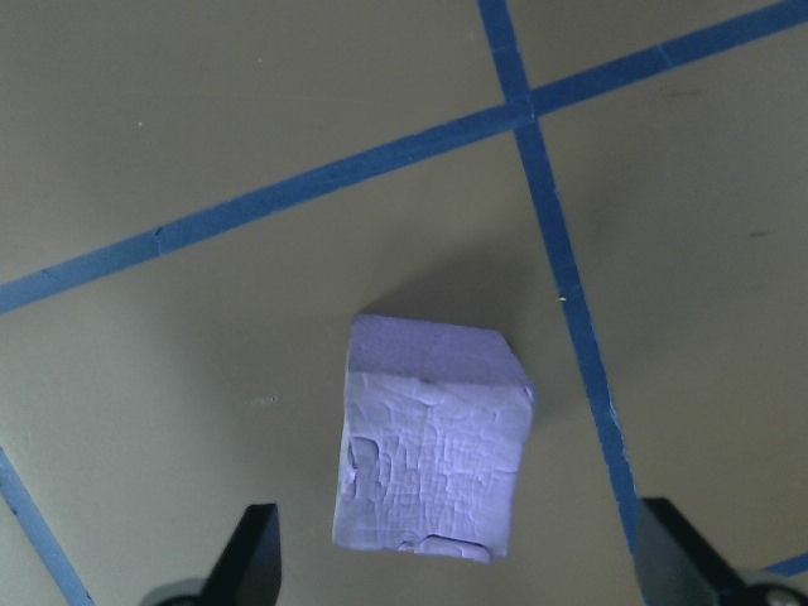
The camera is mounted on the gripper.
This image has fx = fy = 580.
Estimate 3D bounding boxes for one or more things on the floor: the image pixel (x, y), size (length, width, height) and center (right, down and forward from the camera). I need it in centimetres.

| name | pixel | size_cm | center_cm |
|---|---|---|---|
| white wrapped block | [438, 418] | [6.0, 5.6, 6.4] | [0.7, 4.2, 20.9] |

